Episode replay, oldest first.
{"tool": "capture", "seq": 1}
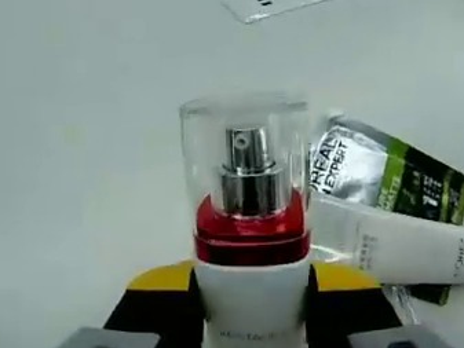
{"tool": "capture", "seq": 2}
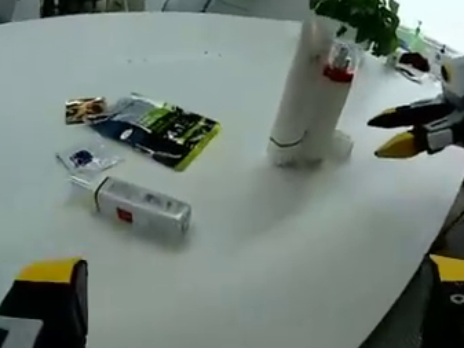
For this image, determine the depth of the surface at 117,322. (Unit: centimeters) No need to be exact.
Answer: The camera depth at the surface at 117,322 is 18 cm.
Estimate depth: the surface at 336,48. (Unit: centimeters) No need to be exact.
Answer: The z-distance from the camera to the surface at 336,48 is 30 cm.
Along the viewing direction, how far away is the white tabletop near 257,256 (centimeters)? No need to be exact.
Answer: In this image, the depth of the white tabletop near 257,256 is roughly 26 cm.
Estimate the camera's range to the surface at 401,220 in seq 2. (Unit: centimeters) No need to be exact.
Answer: Measured from the camera, the surface at 401,220 in seq 2 is 32 cm away.
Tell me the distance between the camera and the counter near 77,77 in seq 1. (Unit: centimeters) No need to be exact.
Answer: The camera depth at the counter near 77,77 in seq 1 is 24 cm.
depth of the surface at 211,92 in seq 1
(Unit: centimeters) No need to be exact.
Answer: Judging by eye, the surface at 211,92 in seq 1 is 24 cm from the camera.
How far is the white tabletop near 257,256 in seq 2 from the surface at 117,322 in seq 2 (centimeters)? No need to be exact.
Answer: The 3D distance between the white tabletop near 257,256 in seq 2 and the surface at 117,322 in seq 2 comes to 13 cm.
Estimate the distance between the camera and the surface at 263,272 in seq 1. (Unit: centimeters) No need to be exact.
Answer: The surface at 263,272 in seq 1 is at a depth of 8 cm.
